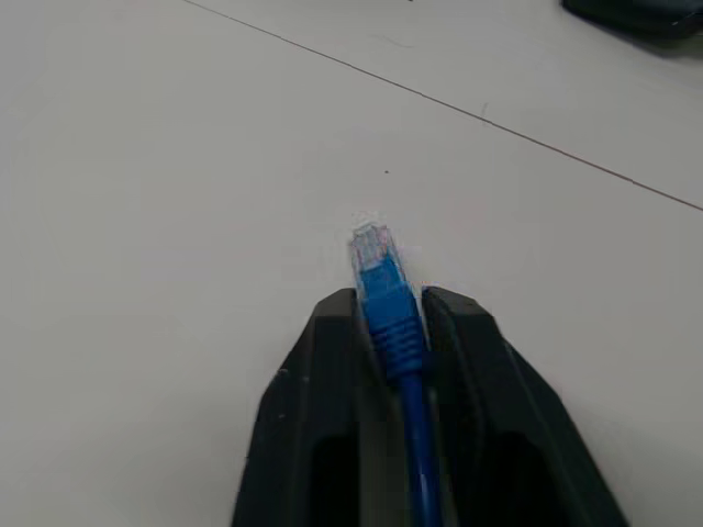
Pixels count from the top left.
> I need the actual distance from pixel <422, 350> to pixel <322, 310>, not the on-screen one.
About 23 mm
> Which is closest to the camera between pixel <383, 376> and pixel <357, 251>?
Pixel <383, 376>
> Which object has the greater depth, pixel <422, 350> or pixel <408, 175>?
Pixel <408, 175>
